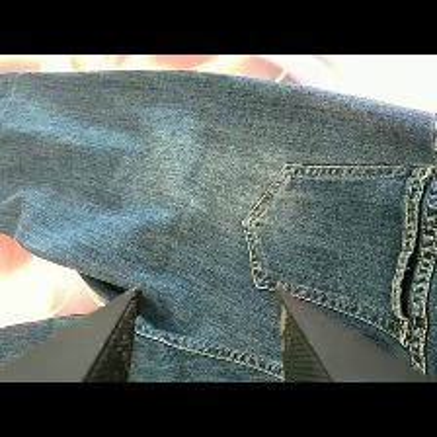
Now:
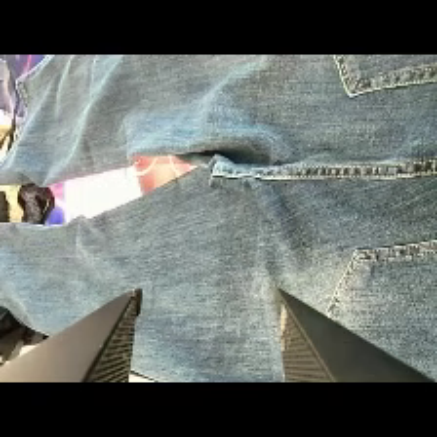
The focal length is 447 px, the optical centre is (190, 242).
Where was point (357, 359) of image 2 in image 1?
on the gripper
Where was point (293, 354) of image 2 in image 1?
on the gripper
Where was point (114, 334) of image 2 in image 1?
on the gripper
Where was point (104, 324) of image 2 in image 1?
on the gripper
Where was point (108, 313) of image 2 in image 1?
on the gripper
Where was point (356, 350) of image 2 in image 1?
on the gripper
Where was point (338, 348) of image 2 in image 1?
on the gripper
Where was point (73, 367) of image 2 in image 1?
on the gripper
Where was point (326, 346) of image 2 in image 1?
on the gripper
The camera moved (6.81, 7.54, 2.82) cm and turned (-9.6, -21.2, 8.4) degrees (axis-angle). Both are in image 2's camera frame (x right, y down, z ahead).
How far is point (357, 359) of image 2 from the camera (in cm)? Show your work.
Same point in image 1: it moves with the camera, so can't triangulate
Depth by eye ≈ 10.9 cm
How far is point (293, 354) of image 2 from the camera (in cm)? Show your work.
Same point in image 1: it moves with the camera, so can't triangulate
Depth by eye ≈ 14.5 cm
